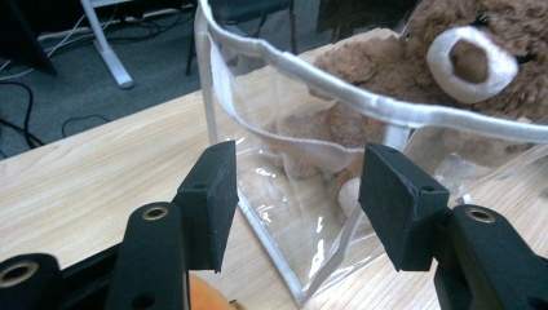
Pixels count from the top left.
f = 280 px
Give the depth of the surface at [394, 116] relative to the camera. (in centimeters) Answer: 12.5 cm
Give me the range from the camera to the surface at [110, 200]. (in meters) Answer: 0.318 m
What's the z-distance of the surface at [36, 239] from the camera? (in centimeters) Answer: 28.5 cm
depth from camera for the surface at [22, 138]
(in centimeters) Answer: 116.0 cm
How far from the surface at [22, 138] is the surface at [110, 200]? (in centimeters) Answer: 121.0 cm
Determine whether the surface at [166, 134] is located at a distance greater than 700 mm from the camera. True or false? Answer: false
